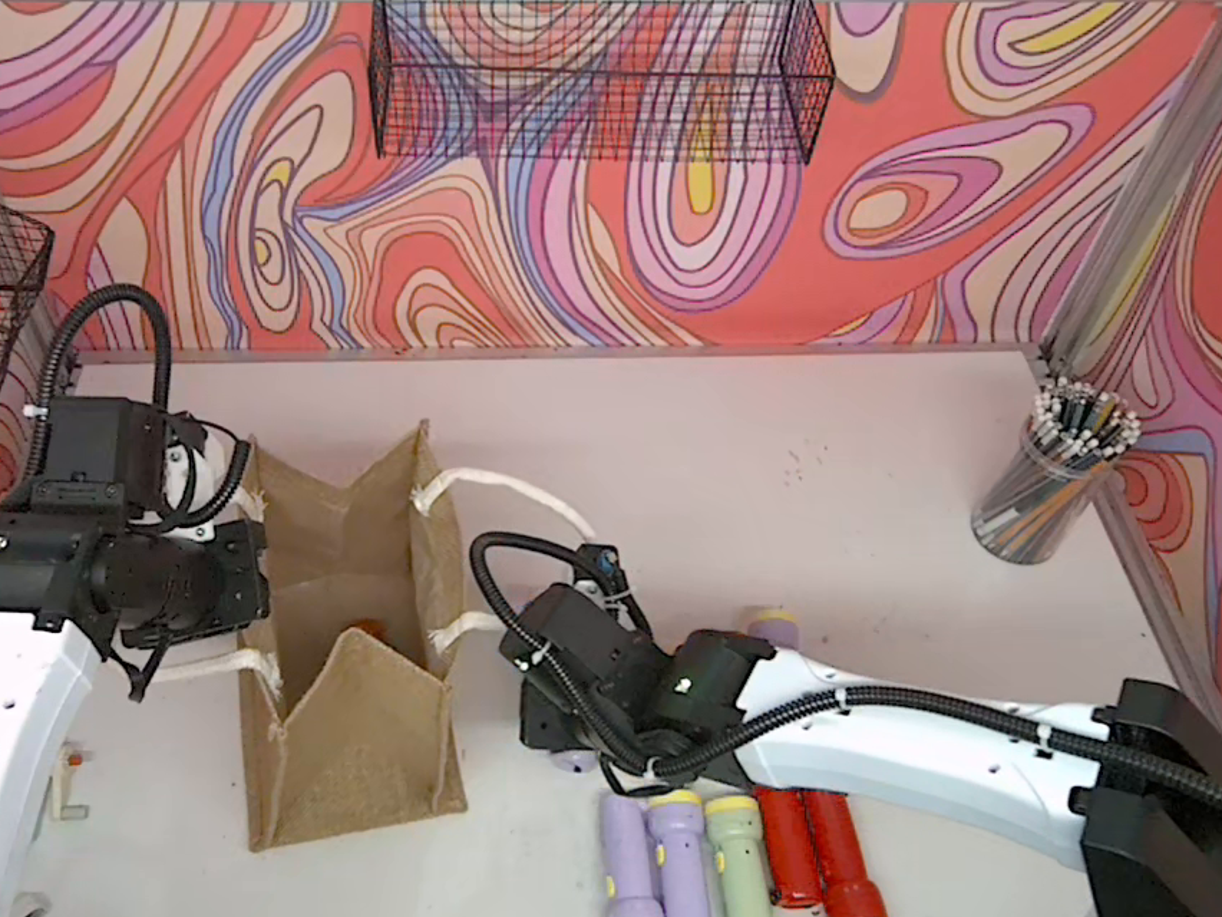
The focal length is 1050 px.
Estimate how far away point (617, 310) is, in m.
1.231
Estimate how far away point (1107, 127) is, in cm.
104.5
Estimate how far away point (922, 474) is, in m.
1.127
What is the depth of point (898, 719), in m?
0.528
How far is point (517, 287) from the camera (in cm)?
119.7
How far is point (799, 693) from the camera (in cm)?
56.5
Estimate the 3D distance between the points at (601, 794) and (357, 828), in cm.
20.4
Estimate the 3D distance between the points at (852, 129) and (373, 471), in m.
0.592
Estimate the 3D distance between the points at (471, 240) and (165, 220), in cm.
32.6
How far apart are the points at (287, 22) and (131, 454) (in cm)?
54.2
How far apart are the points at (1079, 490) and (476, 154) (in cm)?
66.0
